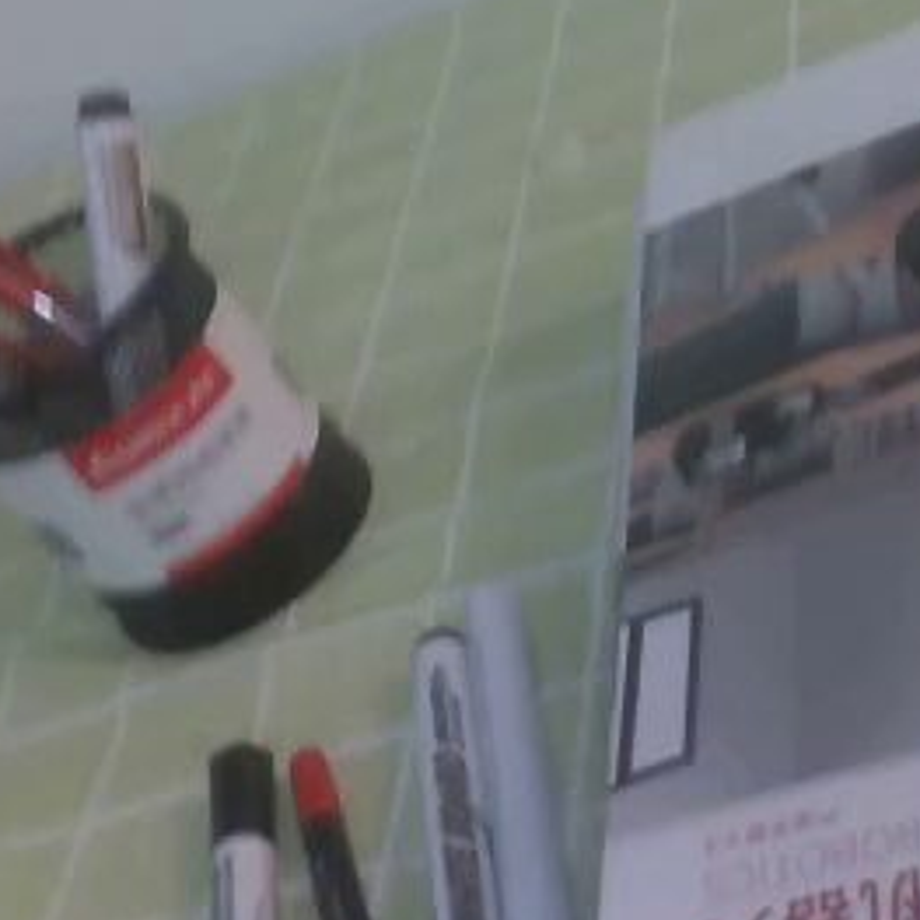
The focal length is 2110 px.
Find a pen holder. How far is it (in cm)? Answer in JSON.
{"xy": [204, 498], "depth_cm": 54.5}
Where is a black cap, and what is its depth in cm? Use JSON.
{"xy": [243, 771], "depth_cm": 50.8}
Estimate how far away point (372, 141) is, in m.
0.77
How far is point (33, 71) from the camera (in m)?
0.88
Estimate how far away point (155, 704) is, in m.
0.56
